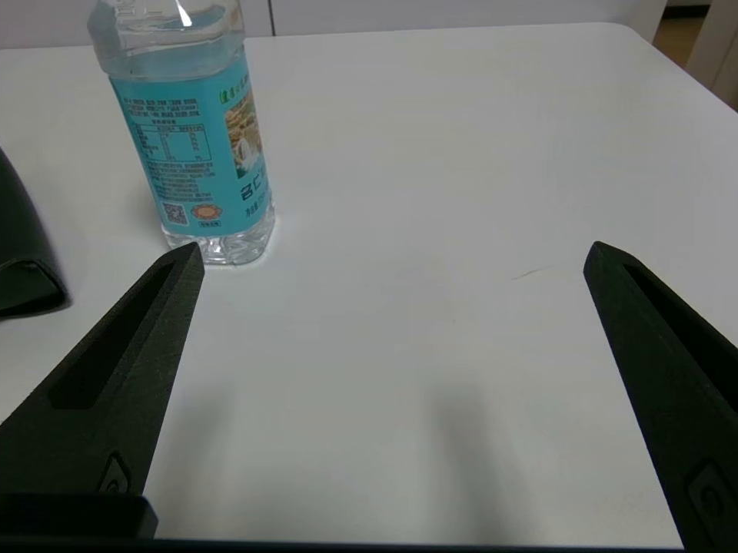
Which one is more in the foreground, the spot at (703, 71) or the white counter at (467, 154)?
white counter at (467, 154)
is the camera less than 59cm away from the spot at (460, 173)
Yes.
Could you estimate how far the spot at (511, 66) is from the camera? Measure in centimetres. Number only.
53.3
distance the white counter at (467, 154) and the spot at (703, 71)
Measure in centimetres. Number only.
122.6
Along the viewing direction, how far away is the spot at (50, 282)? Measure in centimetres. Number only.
27.5
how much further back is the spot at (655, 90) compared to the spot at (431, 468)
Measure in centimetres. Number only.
27.0
